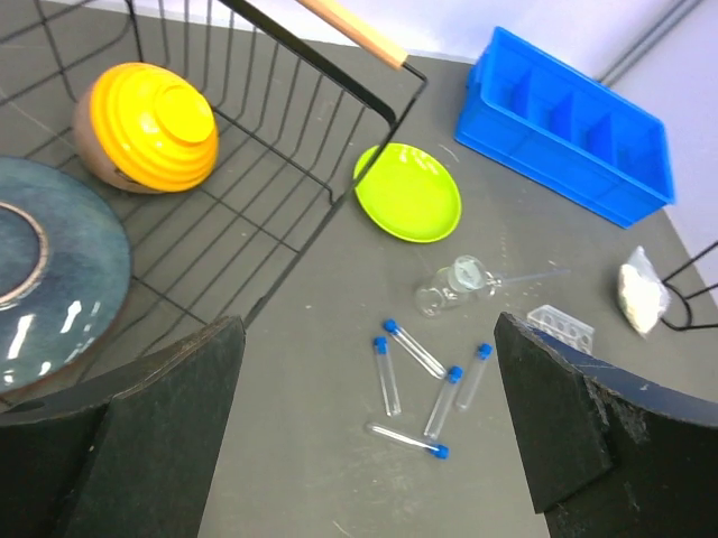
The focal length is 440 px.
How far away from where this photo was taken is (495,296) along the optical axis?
1.856 ft

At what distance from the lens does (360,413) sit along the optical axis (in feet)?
1.447

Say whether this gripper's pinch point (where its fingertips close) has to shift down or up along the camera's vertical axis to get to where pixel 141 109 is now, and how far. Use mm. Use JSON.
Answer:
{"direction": "up", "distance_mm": 157}

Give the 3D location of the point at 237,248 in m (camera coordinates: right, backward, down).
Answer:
(-0.136, -0.468, -0.023)

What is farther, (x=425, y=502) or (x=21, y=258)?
(x=425, y=502)

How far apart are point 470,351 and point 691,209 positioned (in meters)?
0.595

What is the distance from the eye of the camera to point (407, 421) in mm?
455

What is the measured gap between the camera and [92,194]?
0.394m

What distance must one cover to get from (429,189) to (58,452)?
1.844ft

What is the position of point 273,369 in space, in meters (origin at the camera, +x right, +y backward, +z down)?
(-0.090, -0.430, 0.098)

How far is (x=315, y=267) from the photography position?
0.493 meters

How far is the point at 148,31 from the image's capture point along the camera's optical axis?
0.544m

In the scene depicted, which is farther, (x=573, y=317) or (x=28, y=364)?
(x=573, y=317)

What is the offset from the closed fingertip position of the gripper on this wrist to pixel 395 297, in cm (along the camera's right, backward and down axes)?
(3.5, -36.4, 1.3)

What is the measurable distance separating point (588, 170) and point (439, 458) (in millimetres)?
469

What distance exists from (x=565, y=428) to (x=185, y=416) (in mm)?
87

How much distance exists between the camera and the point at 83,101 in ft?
1.241

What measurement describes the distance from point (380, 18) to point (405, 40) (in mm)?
67

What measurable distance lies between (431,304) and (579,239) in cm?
31.9

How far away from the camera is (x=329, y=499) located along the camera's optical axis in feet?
1.306

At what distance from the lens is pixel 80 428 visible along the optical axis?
2.65 inches

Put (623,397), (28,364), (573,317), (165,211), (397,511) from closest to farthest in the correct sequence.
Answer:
(623,397) → (28,364) → (397,511) → (165,211) → (573,317)

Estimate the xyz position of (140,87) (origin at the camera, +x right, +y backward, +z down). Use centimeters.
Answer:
(-19.4, -37.6, -15.8)

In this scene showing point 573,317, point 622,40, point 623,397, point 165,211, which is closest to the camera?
point 623,397

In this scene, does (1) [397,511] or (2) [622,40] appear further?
(2) [622,40]

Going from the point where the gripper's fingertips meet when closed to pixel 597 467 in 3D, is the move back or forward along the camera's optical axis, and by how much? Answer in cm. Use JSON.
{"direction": "back", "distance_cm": 6.7}

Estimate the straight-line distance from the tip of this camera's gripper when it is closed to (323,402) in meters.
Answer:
0.308
